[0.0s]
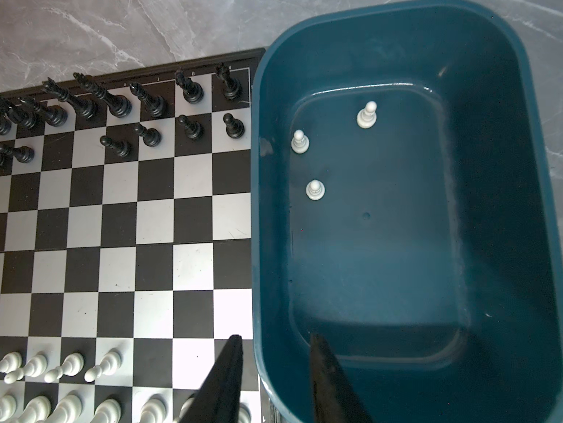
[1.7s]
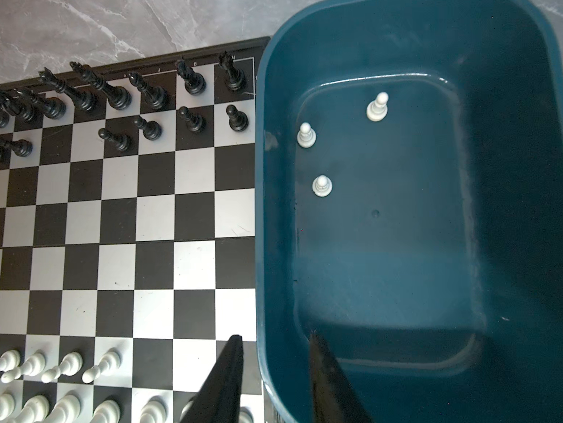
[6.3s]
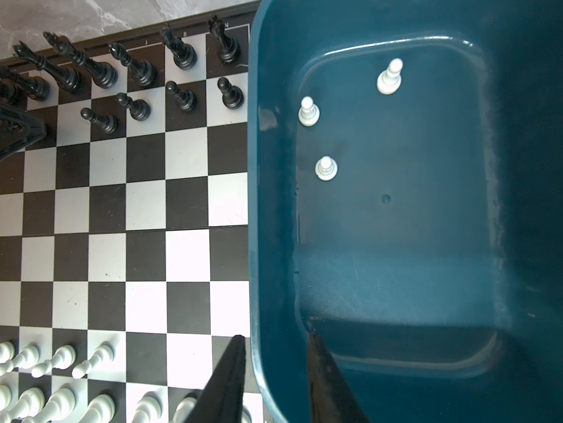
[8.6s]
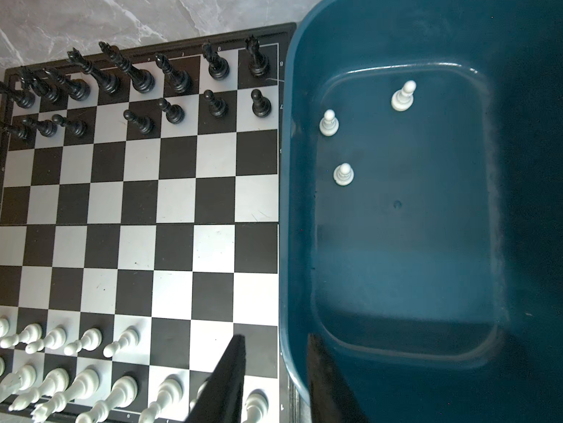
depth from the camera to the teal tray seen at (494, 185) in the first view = 0.17 meters
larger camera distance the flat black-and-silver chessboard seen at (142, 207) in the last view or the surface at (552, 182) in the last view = the flat black-and-silver chessboard seen at (142, 207) in the last view
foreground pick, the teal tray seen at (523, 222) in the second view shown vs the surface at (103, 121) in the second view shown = the teal tray seen at (523, 222) in the second view shown
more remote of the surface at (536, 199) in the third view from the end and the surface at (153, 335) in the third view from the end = the surface at (153, 335) in the third view from the end
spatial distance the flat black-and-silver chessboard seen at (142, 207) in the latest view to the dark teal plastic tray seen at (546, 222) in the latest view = 0.29 meters
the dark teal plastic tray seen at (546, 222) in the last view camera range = 0.15 meters
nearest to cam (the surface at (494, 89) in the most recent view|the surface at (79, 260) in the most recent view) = the surface at (494, 89) in the most recent view
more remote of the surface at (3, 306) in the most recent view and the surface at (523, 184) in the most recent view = the surface at (3, 306) in the most recent view
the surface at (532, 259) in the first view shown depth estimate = 0.14 meters
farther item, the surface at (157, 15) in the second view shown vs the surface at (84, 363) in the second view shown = the surface at (157, 15) in the second view shown
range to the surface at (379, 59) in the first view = 0.19 meters
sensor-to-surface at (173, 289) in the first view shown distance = 0.20 meters
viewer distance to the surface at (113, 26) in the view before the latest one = 0.23 meters
